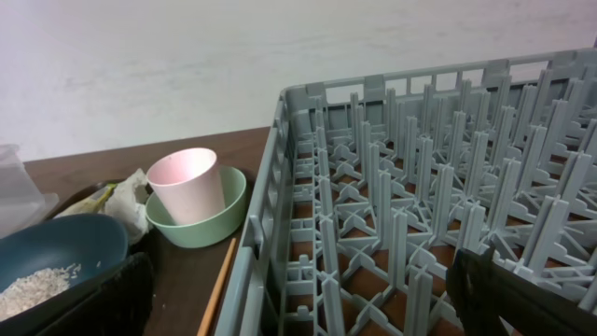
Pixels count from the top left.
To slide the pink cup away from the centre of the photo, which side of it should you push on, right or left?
right
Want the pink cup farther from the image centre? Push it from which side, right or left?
right
